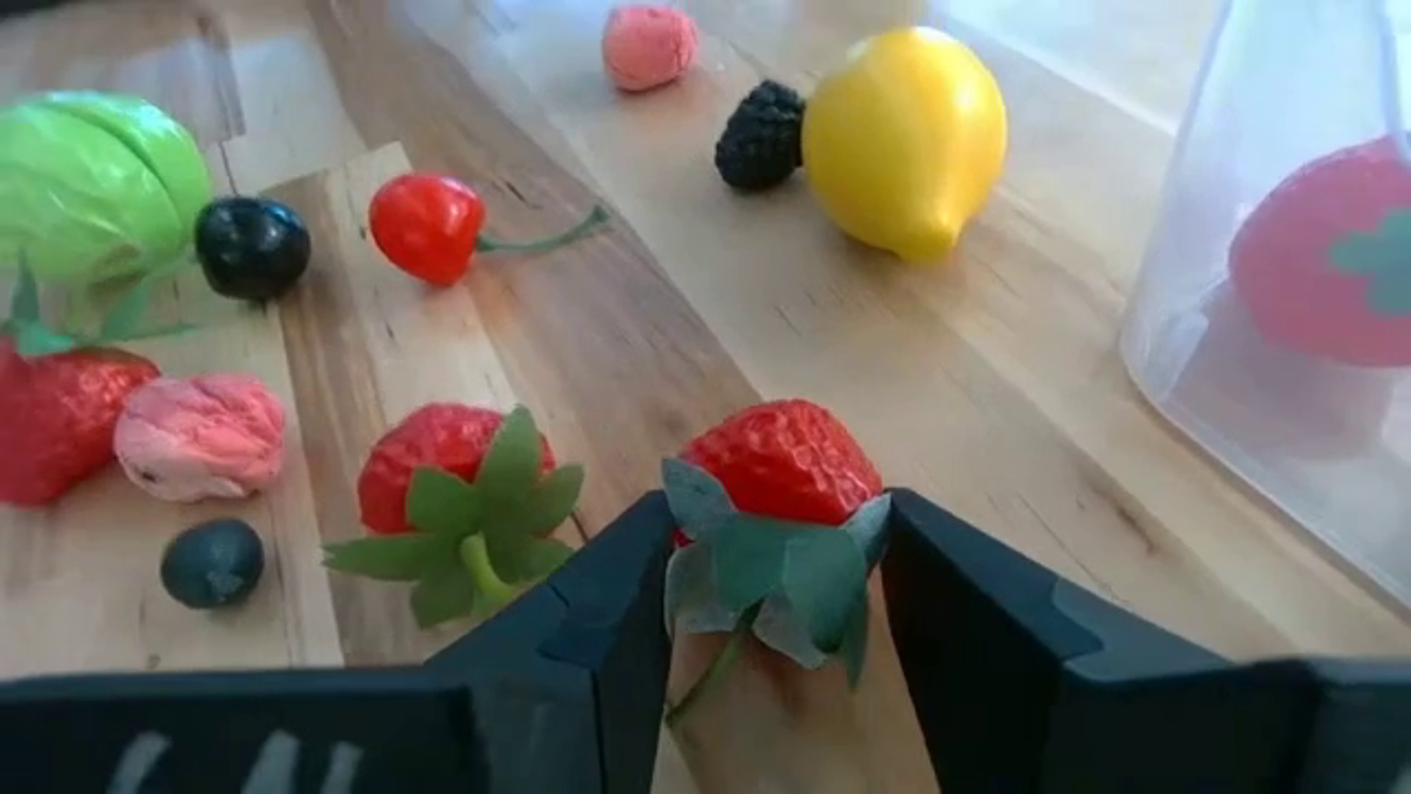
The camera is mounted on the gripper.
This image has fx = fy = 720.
Input: Suppose the cherry at 426,221 got nudged directly toward the lemon. Would it move to the right or left in the image? Answer in JSON.
Output: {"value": "right"}
Input: In pixel coordinates, is x of the cherry at 426,221 minus x of the lemon positive or negative? Answer in JSON.
Output: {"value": "negative"}
Input: If the arm's fingers were set just wide enough for the red strawberry at 770,468, would they be too narrow for the lemon? Answer in JSON.
Output: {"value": "yes"}
Input: Photographed from the same distance, which would take up more pixels in the image, the red strawberry at 770,468 or the lemon? Answer in JSON.
Output: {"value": "the lemon"}
Input: Turn the image a quarter turn anticlockwise: which of the red strawberry at 770,468 or the lemon is then nearer the left-hand edge? Answer in JSON.
Output: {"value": "the lemon"}
